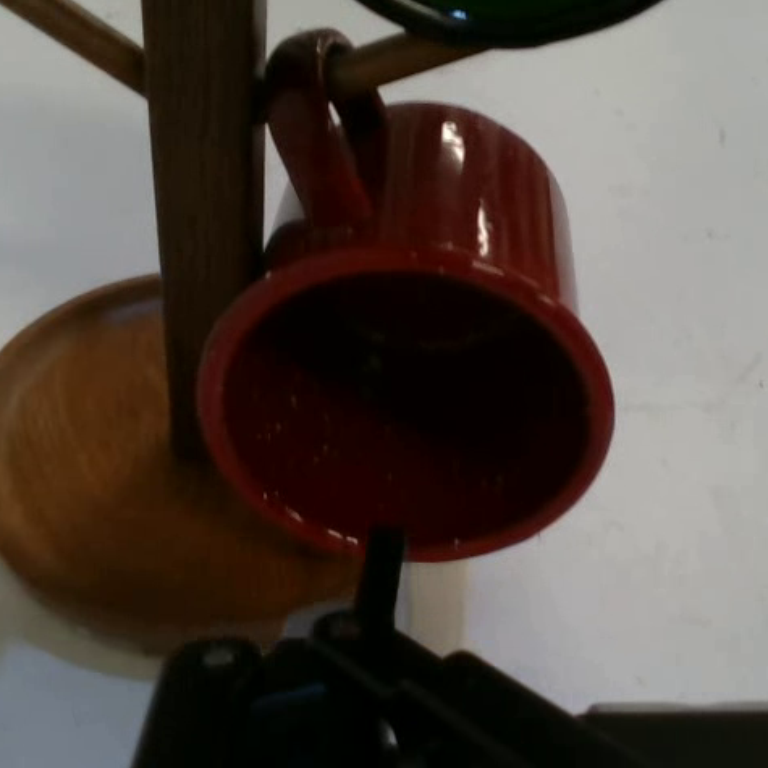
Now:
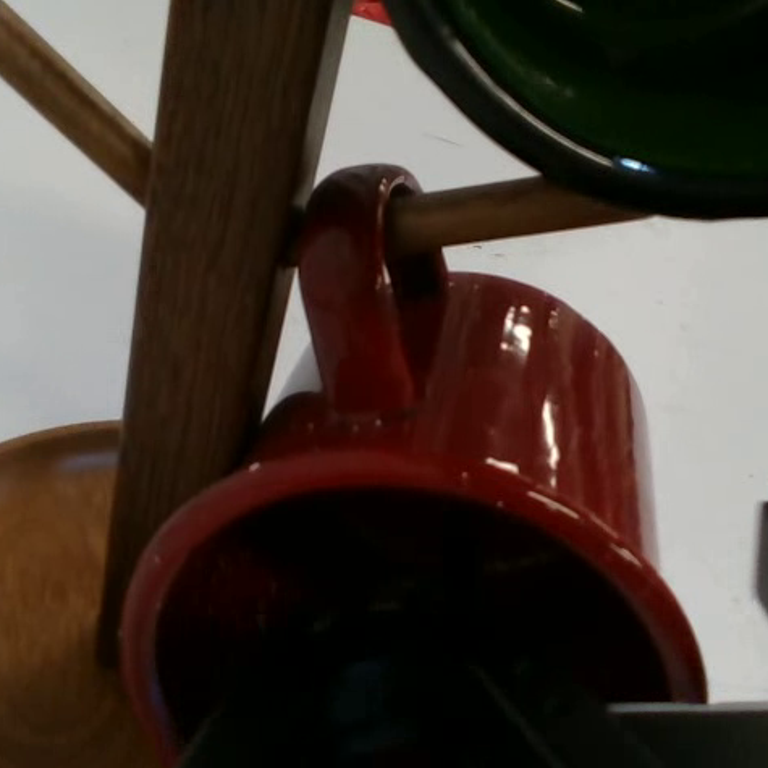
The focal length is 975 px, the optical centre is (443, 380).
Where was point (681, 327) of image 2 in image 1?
[618, 113]
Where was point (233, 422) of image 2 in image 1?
[243, 252]
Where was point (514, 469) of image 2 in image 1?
[450, 246]
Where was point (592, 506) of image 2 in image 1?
[517, 267]
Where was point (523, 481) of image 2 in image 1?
[462, 254]
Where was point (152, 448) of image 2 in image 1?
[187, 282]
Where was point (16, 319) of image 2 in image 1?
[33, 205]
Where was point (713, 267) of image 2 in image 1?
[645, 50]
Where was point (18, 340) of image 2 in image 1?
[40, 223]
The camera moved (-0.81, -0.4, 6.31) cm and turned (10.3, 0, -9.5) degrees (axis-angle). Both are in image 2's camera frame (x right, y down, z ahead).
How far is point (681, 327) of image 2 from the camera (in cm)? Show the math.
Match in image 1: (618, 113)
Lens distortion: small
Corrected for the turn = (618, 113) rotated by (-10.3, 0, 9.5) degrees = (639, 325)
Shift in x = 639 - 681 = -42 px
Pixels from centre = 639 - 443 = 196 px
Depth = (focal length * move right - pixels from centre * move ahead) / shift = (975 * (-0.81) - 196 * 6.31) / (-42) = (-789.75 - 1236.76) / (-42) = -2026.51 / (-42) = 48.3 cm
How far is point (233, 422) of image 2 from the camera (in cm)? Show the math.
Match in image 1: (243, 252)
Lens distortion: small
Corrected for the turn = (243, 252) rotated by (-10.3, 0, 9.5) degrees = (254, 396)
Shift in y = 396 - 422 = -26 px
Pixels from centre = 396 - 380 = 16 px
Depth = (focal length * move down - pixels from centre * move ahead) / shift = (975 * (-0.4) - 16 * 6.31) / (-26) = (-390 - 100.96) / (-26) = -490.96 / (-26) = 18.9 cm
